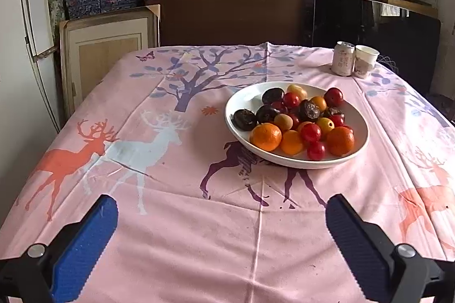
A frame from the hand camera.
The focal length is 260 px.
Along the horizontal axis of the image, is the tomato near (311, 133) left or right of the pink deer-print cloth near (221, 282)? Right.
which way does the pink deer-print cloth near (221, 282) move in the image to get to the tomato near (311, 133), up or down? Up.
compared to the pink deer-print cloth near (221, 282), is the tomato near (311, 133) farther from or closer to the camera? Farther.
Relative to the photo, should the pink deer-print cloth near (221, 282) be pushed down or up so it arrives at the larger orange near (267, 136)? Up.
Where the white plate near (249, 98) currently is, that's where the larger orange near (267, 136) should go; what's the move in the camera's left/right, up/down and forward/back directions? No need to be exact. Left 11 mm, up 71 mm, forward 138 mm.
